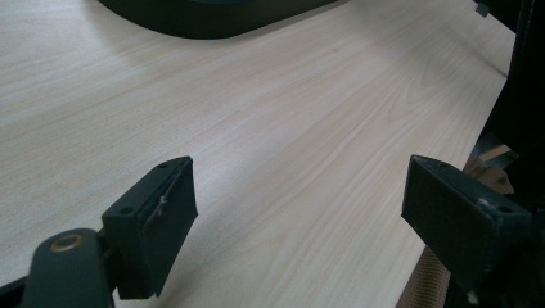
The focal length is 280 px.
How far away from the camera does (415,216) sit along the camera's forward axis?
90 mm

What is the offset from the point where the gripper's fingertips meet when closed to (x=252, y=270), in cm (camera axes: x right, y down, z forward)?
(-2.0, 5.0, 2.5)

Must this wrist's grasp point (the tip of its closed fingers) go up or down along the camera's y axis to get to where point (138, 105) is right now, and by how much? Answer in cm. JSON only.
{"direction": "up", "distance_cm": 3.5}

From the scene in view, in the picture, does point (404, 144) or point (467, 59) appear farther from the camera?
point (467, 59)

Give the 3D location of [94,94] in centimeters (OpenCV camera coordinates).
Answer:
(-10.0, -3.4, 15.5)

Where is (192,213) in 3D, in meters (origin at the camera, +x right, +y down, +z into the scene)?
(-0.028, 0.021, 0.098)

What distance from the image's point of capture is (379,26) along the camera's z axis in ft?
1.012

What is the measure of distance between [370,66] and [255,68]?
12.1cm

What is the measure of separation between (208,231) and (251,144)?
0.196ft

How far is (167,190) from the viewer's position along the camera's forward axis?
7.8 centimetres

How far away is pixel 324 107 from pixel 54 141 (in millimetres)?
168

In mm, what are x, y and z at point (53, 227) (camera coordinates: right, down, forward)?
(-94, 32, 119)

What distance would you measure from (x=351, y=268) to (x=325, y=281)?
0.018 m

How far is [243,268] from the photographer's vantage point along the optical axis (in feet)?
0.449

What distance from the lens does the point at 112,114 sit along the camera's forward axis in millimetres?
153

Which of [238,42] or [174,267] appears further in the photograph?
[238,42]

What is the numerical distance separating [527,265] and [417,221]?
3.2 cm

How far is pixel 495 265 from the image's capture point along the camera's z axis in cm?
6.3

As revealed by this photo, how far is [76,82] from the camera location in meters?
0.154

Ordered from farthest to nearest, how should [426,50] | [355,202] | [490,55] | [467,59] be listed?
[490,55], [467,59], [426,50], [355,202]

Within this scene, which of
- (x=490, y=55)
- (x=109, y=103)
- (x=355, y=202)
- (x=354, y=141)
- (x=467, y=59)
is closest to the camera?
(x=109, y=103)

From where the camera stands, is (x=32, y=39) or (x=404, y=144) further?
(x=404, y=144)

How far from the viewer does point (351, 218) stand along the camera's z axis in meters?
0.172

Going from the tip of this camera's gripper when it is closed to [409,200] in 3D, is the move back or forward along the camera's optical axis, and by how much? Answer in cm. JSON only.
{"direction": "back", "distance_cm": 2.0}

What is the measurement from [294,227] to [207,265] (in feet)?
0.167

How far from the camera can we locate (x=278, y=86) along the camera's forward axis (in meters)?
0.207

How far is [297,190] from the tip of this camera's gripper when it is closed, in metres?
0.057
